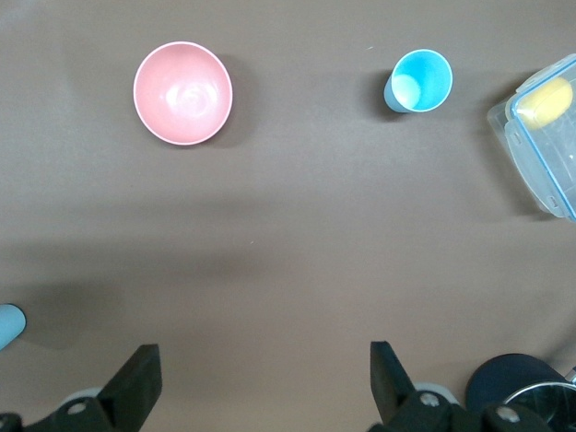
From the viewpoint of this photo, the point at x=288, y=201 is 0.552m away.
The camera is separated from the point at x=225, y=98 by 0.510m.
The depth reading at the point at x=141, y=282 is 0.579m.
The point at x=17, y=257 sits 0.577m from the camera.
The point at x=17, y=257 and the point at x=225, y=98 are 0.427m apart.
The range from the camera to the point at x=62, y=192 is 0.559m.
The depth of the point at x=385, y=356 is 0.131m.
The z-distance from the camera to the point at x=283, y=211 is 0.555m.
